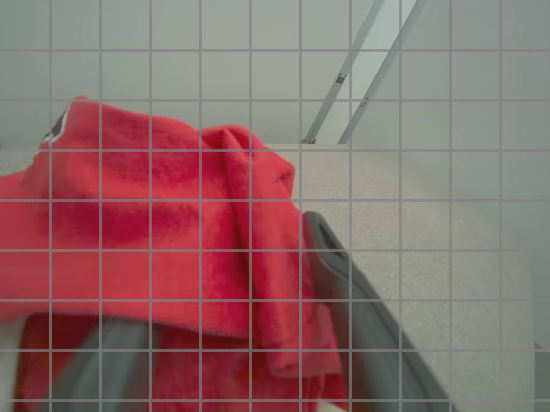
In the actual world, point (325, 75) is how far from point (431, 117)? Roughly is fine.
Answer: The actual distance between point (325, 75) and point (431, 117) is close to 16 inches.
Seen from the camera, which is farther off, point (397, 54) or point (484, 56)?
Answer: In terms of distance to the camera, between point (397, 54) and point (484, 56) the larger belongs to point (397, 54).
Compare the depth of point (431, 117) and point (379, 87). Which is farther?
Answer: Measured from the camera, the farther of point (431, 117) and point (379, 87) is point (379, 87).
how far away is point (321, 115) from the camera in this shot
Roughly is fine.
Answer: Point (321, 115) appears at a camera distance of 47 inches.
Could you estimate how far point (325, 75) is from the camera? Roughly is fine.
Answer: The camera sees point (325, 75) at a depth of 41 inches.
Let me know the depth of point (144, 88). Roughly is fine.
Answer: The depth of point (144, 88) is 23 inches.
